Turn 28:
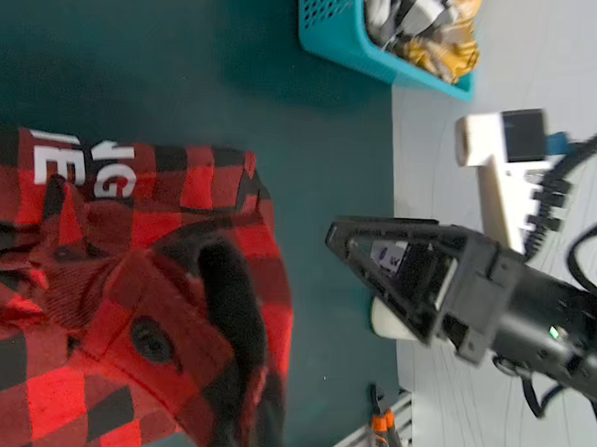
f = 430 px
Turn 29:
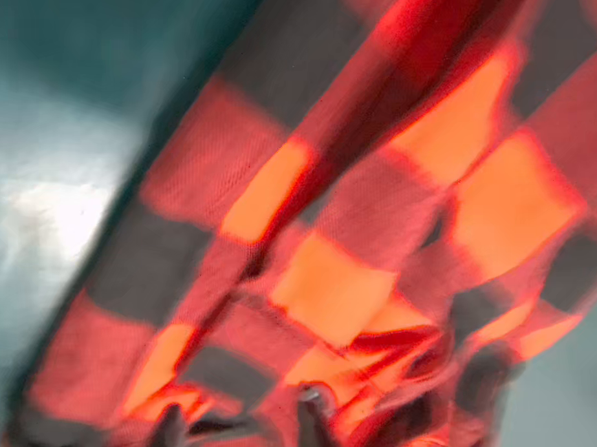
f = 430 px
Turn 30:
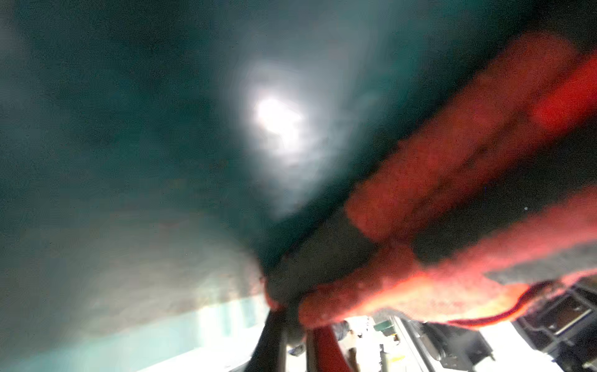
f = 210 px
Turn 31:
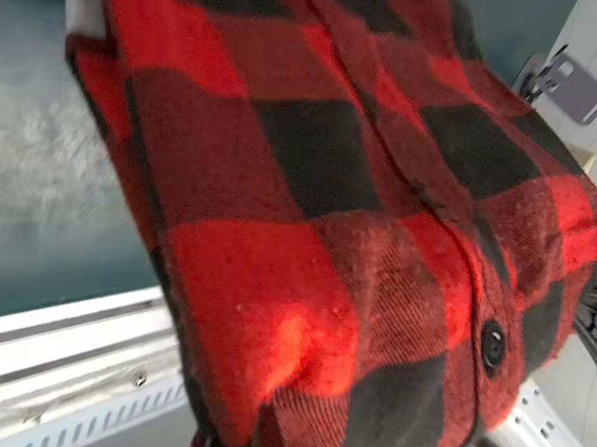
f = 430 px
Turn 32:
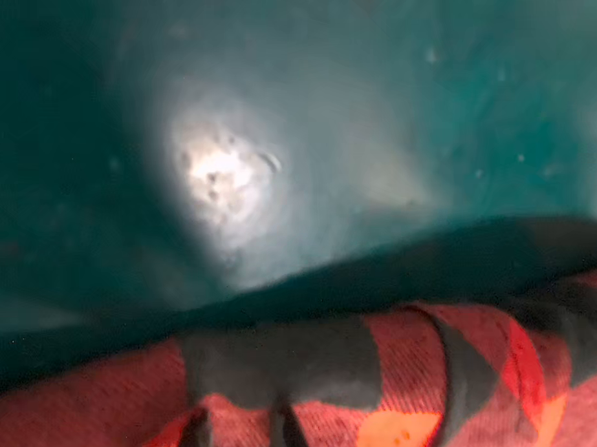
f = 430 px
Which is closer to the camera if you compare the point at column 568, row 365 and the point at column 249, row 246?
The point at column 249, row 246.
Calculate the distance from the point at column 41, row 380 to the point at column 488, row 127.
About 3.6 inches.
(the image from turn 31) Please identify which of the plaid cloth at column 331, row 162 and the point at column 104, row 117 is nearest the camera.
The point at column 104, row 117.
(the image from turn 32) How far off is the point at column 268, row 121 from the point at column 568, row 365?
About 4.7 inches.
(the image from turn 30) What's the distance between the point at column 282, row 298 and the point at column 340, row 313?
About 0.8 inches.
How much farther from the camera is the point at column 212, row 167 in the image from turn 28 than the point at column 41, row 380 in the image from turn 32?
12.2 inches.
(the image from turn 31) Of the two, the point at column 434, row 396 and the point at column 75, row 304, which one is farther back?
The point at column 75, row 304.
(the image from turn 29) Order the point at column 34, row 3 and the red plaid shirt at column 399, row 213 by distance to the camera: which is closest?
The point at column 34, row 3.
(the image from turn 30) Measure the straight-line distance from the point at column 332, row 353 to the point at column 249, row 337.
About 6.4 inches.
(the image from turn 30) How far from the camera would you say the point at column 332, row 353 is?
About 2.4 inches.
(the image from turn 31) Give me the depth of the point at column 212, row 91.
About 5.3 inches.
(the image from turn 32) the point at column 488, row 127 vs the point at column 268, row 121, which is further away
The point at column 488, row 127.
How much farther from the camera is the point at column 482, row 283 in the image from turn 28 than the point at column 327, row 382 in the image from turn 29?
2.9 inches.
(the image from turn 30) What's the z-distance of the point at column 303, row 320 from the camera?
About 2.5 inches.
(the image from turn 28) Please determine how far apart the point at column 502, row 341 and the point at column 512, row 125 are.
About 4.7 inches.
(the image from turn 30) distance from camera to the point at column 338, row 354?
About 2.4 inches.
